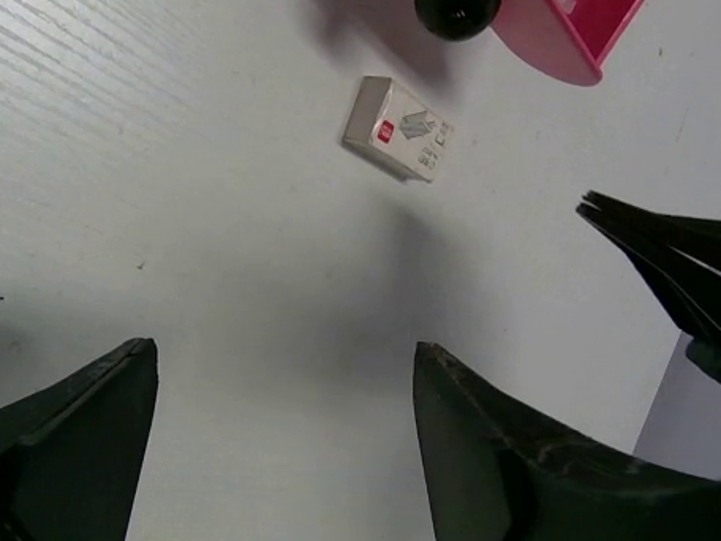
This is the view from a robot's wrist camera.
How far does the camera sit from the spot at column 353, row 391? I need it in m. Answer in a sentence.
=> The depth at the spot at column 353, row 391 is 0.331m.
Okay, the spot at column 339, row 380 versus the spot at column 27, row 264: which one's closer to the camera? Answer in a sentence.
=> Of the spot at column 339, row 380 and the spot at column 27, row 264, the one in front from the camera's view is the spot at column 27, row 264.
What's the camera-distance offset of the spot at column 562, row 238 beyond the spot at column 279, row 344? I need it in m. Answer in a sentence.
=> The range offset of the spot at column 562, row 238 beyond the spot at column 279, row 344 is 0.191m.
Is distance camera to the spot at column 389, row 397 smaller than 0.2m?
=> no
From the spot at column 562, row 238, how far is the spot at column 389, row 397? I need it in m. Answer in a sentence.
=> Measured in 3D, the distance from the spot at column 562, row 238 to the spot at column 389, row 397 is 0.198m.
